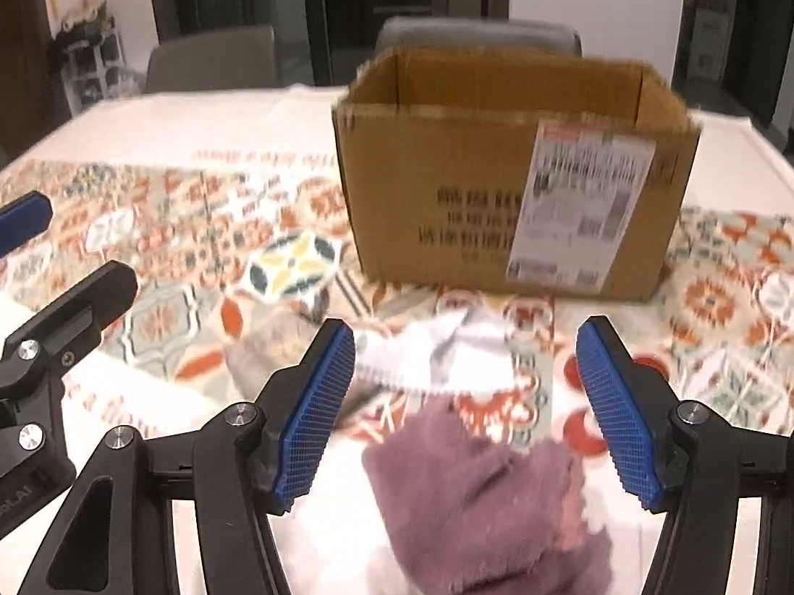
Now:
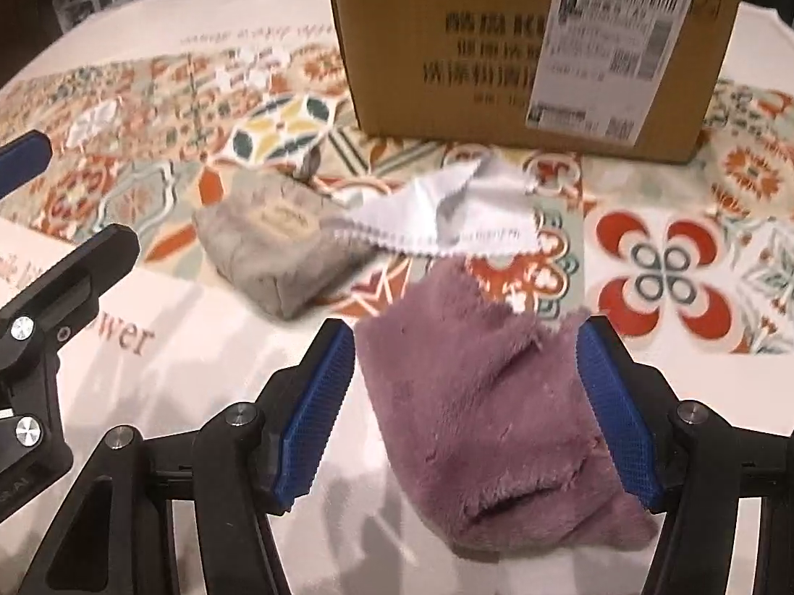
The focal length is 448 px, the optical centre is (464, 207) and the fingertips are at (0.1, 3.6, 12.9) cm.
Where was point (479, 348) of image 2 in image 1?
[464, 469]
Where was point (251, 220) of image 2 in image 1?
[273, 356]
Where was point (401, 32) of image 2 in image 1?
[399, 202]
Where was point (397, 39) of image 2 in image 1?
[396, 207]
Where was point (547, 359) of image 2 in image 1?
[518, 478]
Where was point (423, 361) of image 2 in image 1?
[420, 478]
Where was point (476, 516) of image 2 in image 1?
[460, 593]
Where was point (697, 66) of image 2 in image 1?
[655, 221]
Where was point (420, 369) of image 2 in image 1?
[418, 484]
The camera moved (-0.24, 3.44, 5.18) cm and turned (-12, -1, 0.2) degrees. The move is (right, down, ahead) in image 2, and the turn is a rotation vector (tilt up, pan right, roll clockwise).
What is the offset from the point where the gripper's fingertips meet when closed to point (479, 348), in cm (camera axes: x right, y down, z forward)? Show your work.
Same point in image 1: (464, 469)
Lens distortion: too large to triangulate
Estimated depth ≈ 17.7 cm
Right of the camera ≈ 0.6 cm
Down from the camera ≈ 5.8 cm
Offset = (right, down, depth) - fingertips = (0.6, 5.8, 17.7) - (0.1, 3.6, 12.9) = (0.5, 2.2, 4.8) cm
Between the fingers? no
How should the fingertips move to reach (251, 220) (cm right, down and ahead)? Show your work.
Same point in image 1: (273, 356)
Lens distortion: too large to triangulate
Estimated depth ≈ 22.5 cm
Right of the camera ≈ -11.6 cm
Down from the camera ≈ 0.7 cm
Offset = (right, down, depth) - fingertips = (-11.6, 0.7, 22.5) - (0.1, 3.6, 12.9) = (-11.7, -2.9, 9.6) cm
Between the fingers? no
